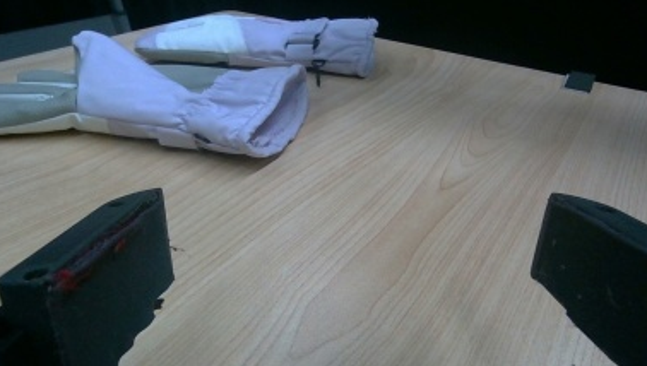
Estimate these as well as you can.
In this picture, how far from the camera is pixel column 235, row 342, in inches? 5.4
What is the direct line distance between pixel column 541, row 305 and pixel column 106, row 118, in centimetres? 26.5
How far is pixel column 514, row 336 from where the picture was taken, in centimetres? 14.1
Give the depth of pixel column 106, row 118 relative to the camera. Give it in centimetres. 24.1
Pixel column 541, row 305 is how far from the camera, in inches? 6.0
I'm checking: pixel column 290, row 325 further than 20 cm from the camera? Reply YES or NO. NO
